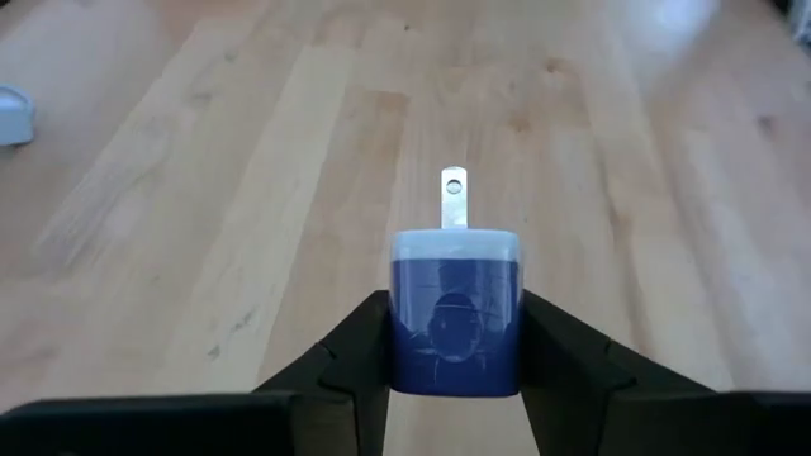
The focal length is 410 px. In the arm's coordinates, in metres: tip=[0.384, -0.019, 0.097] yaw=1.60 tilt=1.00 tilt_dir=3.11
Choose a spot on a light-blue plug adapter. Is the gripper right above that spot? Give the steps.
Light-blue plug adapter: pixel (453, 310)
Where the gripper would land: (446, 304)
Gap right in the image ≈ -0.003 m
Gap up in the image ≈ -0.013 m
Image right, in the arm's axes = (cos(yaw), sin(yaw)) = (cos(1.60), sin(1.60)) = (-0.029, 1.000)
Image up, in the arm's axes = (-sin(yaw), cos(yaw)) = (-1.000, -0.029)
Move = gap right · image right + gap up · image up = -0.003 · (-0.029, 1.000) + (-0.013) · (-1.000, -0.029) = (0.013, -0.003) m
Target = tip + move = (0.384, -0.019) + (0.013, -0.003) = (0.397, -0.022) m
Length of the move = √(0.013² + (-0.003)²) = 0.013 m
Lined up (within 0.02 m)? 0.013 < 0.02, so yes
